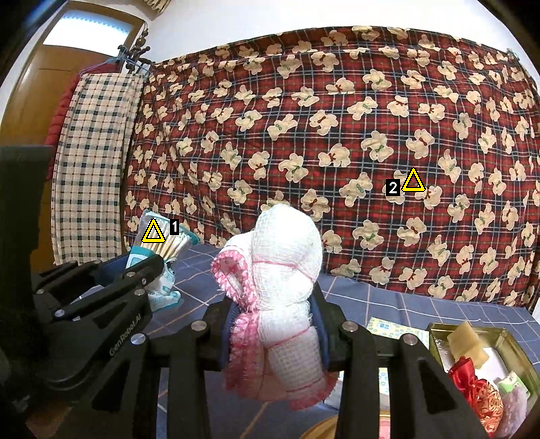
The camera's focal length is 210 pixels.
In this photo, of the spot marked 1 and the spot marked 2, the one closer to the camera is the spot marked 1.
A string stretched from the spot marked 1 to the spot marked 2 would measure 49.2cm.
